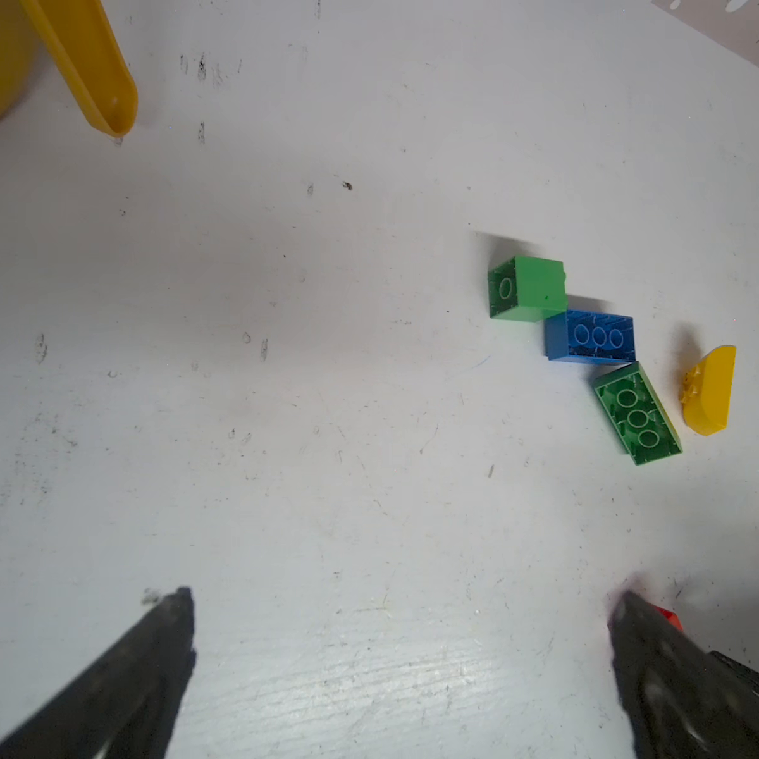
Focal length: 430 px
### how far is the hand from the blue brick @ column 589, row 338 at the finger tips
From the fingertips, the distance to the blue brick @ column 589, row 338 comes to 25.3 cm.

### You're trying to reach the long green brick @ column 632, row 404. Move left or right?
For alignment with the long green brick @ column 632, row 404, the direction of travel is right.

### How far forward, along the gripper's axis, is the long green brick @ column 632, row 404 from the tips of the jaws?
Measured along the approach axis, the fingertips are short of the long green brick @ column 632, row 404 by 19.7 cm.

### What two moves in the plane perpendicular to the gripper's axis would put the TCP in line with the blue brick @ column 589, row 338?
The alignment correction needed for the blue brick @ column 589, row 338 in gripper coordinates is 13.3 cm to the right and 2.8 cm down.

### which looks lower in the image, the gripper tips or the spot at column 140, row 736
The spot at column 140, row 736 is lower in the image.

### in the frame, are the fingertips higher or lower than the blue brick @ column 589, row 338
In the frame, the fingertips appear lower than the blue brick @ column 589, row 338.

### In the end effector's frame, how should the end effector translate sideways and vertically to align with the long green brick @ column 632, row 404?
To line the gripper up with the long green brick @ column 632, row 404 in its own frame, it should move 16.5 cm to the right and 6.8 cm down.

